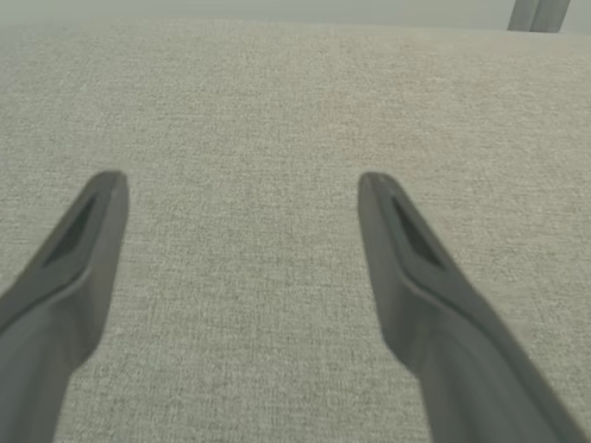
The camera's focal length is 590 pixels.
[request] Tell me how far into the scene the spot at pixel (196, 397) sits, measured from the camera.
[reply] I'd estimate 20.0 centimetres.
[request] Is the camera closer to the spot at pixel (26, 177) than to the spot at pixel (42, 65)? Return a boolean.
[reply] True
[request] Length of the straight line joining the spot at pixel (196, 397) and the spot at pixel (249, 65)?
[reply] approx 23.6 centimetres
[request] What's the length of the vector from the spot at pixel (42, 65) to the spot at pixel (26, 177)?
[reply] Around 13.5 centimetres.
